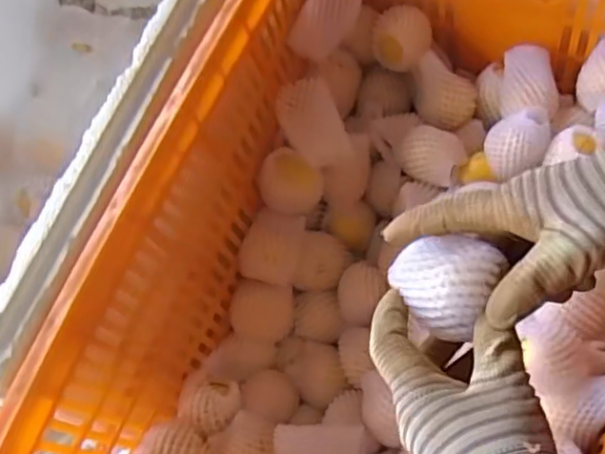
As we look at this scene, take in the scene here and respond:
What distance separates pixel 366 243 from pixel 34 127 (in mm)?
495

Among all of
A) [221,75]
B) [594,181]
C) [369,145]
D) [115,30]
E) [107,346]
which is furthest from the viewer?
[115,30]

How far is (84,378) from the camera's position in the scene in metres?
0.515

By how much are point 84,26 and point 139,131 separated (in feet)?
1.639

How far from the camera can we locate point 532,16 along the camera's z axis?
0.605 metres

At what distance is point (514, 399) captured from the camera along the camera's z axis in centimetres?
28.8

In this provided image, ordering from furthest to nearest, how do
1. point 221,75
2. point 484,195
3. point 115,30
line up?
point 115,30
point 221,75
point 484,195

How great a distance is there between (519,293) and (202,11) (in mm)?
405

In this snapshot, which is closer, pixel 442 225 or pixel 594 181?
pixel 594 181

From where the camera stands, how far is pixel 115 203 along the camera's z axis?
52.5 cm

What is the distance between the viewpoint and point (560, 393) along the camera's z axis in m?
0.444

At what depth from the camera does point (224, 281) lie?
0.649 m

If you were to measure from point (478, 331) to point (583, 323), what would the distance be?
190 millimetres

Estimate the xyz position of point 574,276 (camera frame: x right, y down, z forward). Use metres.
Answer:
(0.140, 0.024, 0.307)

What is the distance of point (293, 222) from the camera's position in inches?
25.75

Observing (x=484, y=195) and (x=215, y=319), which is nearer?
(x=484, y=195)

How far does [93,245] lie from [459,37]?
0.414 meters

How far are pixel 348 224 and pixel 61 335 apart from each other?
0.974 ft

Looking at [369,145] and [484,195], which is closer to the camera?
[484,195]

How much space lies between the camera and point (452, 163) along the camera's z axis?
0.607 m

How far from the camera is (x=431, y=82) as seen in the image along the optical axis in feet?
2.148

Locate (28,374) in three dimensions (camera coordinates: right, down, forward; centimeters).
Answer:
(-18.4, 10.6, 48.2)

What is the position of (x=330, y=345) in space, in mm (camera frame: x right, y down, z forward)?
(31, 125, 661)
